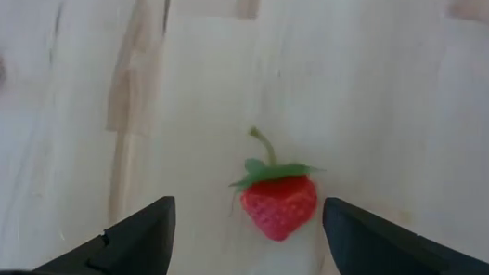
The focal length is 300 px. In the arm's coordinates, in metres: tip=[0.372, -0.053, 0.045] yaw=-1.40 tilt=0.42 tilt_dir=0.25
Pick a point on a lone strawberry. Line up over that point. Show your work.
Lone strawberry: pixel (279, 202)
Going straight down, the gripper lands at: (249, 206)
Error right in the picture ~ 0.012 m
Error up in the picture ~ 0.002 m
Picture right, in the arm's axes = (cos(yaw), sin(yaw)) = (cos(-1.40), sin(-1.40)) = (0.170, -0.985)
Picture up, in the arm's axes = (-sin(yaw), cos(yaw)) = (0.985, 0.170)
Move = error right * picture right + error up * picture up = 0.012 * (0.170, -0.985) + 0.002 * (0.985, 0.170) = (0.004, -0.011) m
New position = tip + move = (0.372, -0.053) + (0.004, -0.011) = (0.376, -0.064) m
Length of the move = sqrt(0.004**2 + (-0.011)**2) = 0.012 m
Already lined up (within 0.02 m)? 0.012 < 0.02, so yes
